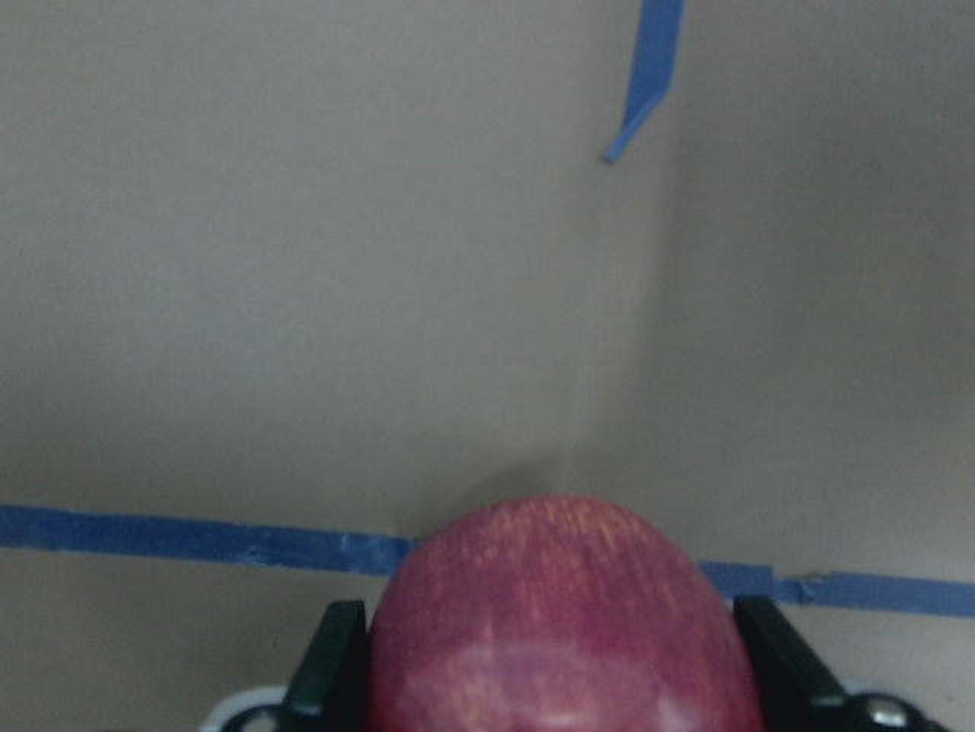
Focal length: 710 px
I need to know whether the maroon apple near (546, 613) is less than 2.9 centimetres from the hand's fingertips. No
